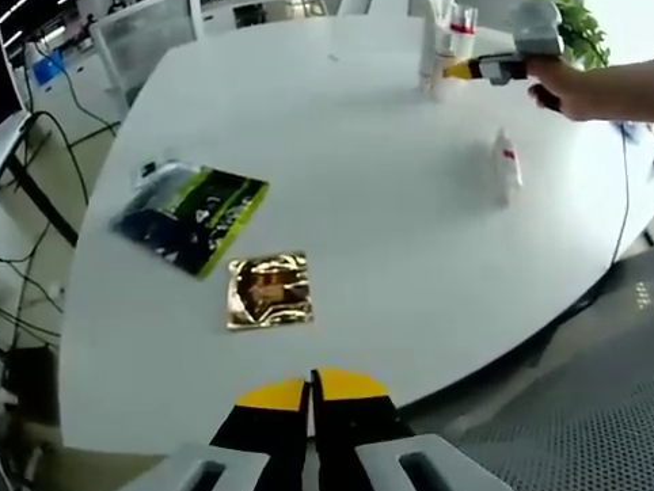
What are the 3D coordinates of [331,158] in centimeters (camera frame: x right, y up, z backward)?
(0.6, 9.6, -30.7)

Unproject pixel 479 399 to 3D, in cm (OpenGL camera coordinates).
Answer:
(11.1, -11.0, -16.5)

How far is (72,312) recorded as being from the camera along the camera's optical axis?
0.653ft

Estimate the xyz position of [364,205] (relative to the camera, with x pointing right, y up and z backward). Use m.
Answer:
(0.035, 0.037, -0.265)

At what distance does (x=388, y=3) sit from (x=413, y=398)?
3160mm

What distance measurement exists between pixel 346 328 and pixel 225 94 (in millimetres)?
433

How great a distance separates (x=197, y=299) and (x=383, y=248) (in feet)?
0.517

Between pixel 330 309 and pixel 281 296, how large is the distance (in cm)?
3.8

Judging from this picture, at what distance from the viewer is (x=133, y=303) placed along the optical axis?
0.684 ft

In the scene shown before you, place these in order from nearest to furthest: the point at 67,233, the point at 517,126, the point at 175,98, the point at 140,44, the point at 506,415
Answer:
1. the point at 506,415
2. the point at 517,126
3. the point at 175,98
4. the point at 67,233
5. the point at 140,44

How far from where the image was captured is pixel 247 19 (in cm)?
283.2

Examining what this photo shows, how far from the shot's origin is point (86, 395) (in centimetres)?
15.5

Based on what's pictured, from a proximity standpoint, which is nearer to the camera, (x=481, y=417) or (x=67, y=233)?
(x=481, y=417)

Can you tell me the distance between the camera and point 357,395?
0.087 m

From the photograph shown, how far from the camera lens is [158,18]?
67.0 centimetres

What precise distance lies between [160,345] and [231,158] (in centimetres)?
22.1

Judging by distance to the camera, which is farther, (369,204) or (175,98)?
(175,98)

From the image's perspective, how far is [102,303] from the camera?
0.679 ft

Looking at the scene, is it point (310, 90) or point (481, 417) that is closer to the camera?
point (481, 417)

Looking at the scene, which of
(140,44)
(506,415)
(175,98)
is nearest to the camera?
(506,415)

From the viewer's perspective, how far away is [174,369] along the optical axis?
7.03 inches

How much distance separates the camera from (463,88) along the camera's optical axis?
43.2 cm

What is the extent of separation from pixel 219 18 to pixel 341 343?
2.409 meters
